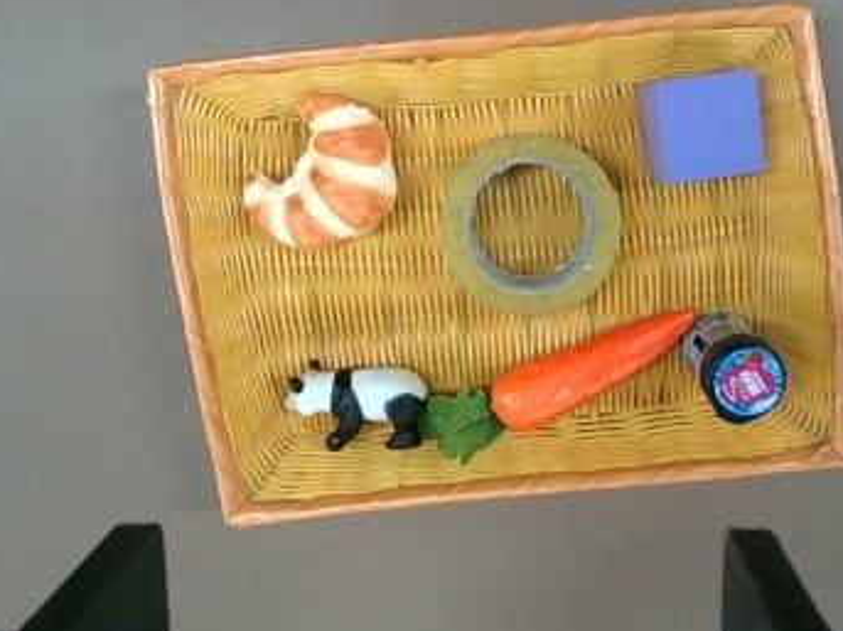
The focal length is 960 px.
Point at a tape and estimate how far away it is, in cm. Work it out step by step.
Location: (564, 288)
Edge pixels: (530, 133), (530, 315)
Apparent size = 315 - 133 = 182 px
True size ≈ 11.1 cm
Depth = focal length · true size / apparent size = 960 · 11.1 / 182 = 58.5 cm
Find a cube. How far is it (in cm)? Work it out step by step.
Location: (701, 123)
Edge pixels: (643, 133), (760, 120)
Apparent size = √((760 - 643)² + (133 - 120)²) = 118 px
True size ≈ 6.9 cm
Depth = focal length · true size / apparent size = 960 · 6.9 / 118 = 56.1 cm
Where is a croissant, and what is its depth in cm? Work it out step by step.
Location: (340, 190)
Edge pixels: (284, 244), (371, 113)
Apparent size = √((371 - 284)² + (244 - 113)²) = 157 px
True size ≈ 9.8 cm
Depth = focal length · true size / apparent size = 960 · 9.8 / 157 = 59.9 cm
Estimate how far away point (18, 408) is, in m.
0.645
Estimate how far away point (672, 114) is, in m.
0.560
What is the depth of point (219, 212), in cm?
60.4
